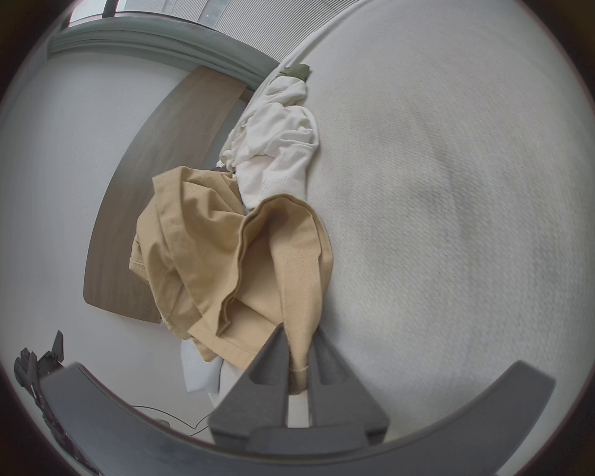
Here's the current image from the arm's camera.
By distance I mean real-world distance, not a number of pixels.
The spot at pixel 342,137 and the spot at pixel 360,286 are 10.4 cm apart.
From the lens, the spot at pixel 208,120 is about 69.1 cm away.
A string stretched from the spot at pixel 379,152 to the spot at pixel 208,120 would measure 101.7 cm.
